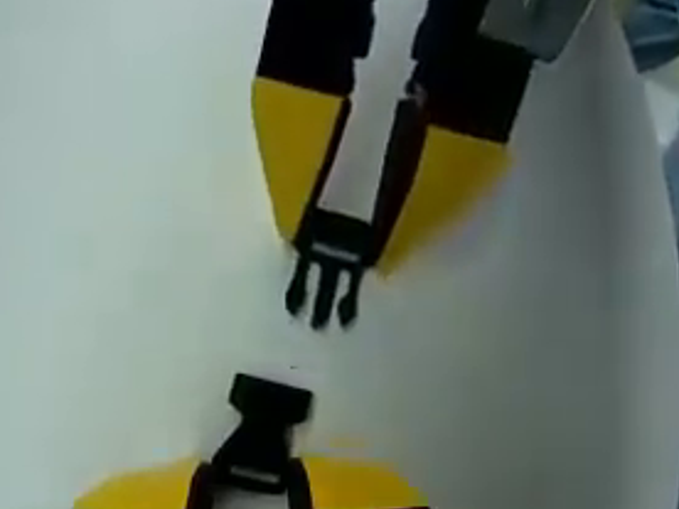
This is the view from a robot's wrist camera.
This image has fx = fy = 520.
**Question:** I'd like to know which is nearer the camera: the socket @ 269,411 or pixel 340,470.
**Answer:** pixel 340,470

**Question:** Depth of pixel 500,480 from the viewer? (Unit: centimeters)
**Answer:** about 14.3 cm

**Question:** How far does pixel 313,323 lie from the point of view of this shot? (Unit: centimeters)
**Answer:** about 14.8 cm

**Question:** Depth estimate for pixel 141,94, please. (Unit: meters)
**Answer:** about 0.162 m

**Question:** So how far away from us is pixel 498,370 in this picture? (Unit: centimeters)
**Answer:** about 15.5 cm

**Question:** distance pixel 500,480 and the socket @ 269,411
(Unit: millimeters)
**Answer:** about 75 mm

